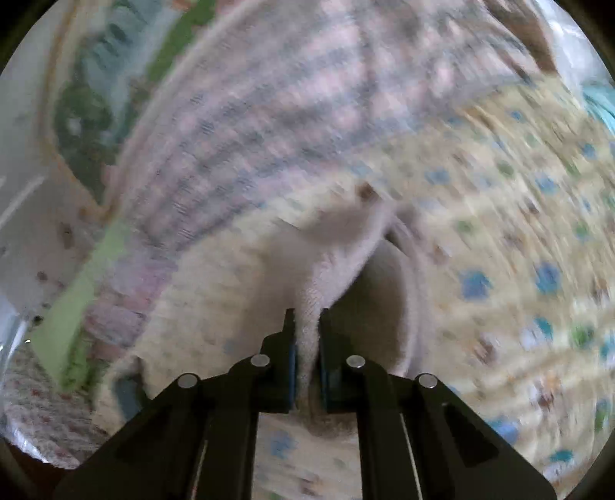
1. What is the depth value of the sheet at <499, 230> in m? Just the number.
0.172
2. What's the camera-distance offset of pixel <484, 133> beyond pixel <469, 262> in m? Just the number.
0.054
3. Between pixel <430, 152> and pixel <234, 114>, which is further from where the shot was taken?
pixel <234, 114>
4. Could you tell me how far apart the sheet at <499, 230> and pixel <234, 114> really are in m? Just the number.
0.490
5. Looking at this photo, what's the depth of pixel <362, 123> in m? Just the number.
0.386
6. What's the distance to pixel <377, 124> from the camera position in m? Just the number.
0.377
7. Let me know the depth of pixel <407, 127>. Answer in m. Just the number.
0.362
